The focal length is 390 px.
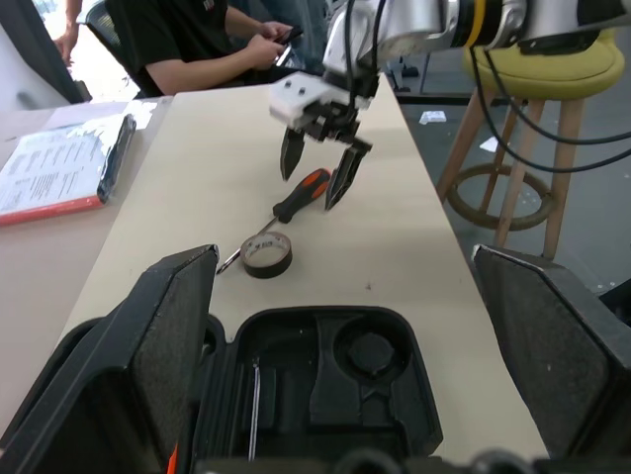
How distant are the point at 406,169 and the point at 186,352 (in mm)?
431

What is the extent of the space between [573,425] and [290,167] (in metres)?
0.370

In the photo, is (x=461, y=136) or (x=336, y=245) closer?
(x=336, y=245)

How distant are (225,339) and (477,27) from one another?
1.097 feet

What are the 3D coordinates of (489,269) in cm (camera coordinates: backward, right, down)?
(-9.6, 4.3, 0.8)

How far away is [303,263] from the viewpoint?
14.70 inches

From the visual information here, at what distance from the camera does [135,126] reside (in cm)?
61.0

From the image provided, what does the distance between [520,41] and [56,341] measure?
467mm

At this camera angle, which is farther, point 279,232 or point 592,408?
point 279,232

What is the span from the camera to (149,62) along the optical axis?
97.4 centimetres

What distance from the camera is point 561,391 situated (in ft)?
0.223

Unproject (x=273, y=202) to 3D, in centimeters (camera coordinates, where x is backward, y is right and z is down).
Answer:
(-43.3, -4.6, -3.8)

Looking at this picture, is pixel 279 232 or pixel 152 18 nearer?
pixel 279 232

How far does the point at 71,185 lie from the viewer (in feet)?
1.516

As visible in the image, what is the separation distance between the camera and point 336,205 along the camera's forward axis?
43.5cm

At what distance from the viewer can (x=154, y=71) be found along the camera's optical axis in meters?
0.989

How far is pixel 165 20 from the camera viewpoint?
39.81 inches

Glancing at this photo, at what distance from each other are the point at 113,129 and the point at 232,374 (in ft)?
1.452

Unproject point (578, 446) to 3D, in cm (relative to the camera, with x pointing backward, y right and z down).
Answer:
(-6.5, 4.4, 3.5)

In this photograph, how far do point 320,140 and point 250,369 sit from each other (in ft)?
0.703

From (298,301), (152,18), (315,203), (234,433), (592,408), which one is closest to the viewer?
(592,408)

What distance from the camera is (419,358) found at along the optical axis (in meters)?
0.275

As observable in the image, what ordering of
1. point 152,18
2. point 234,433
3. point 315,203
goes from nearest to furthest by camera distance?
point 234,433 → point 315,203 → point 152,18
